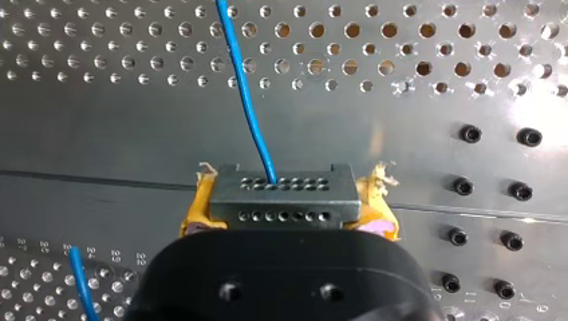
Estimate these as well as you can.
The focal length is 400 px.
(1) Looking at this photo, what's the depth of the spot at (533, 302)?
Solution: Its depth is about 9.3 inches.
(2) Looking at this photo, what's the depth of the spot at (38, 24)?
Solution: Its depth is about 10.4 inches.
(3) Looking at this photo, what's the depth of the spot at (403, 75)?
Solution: Its depth is about 8.9 inches.
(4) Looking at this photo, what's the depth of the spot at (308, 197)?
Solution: Its depth is about 4.4 inches.
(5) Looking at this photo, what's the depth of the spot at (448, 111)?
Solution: Its depth is about 8.8 inches.
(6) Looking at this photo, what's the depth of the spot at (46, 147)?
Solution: Its depth is about 11.2 inches.
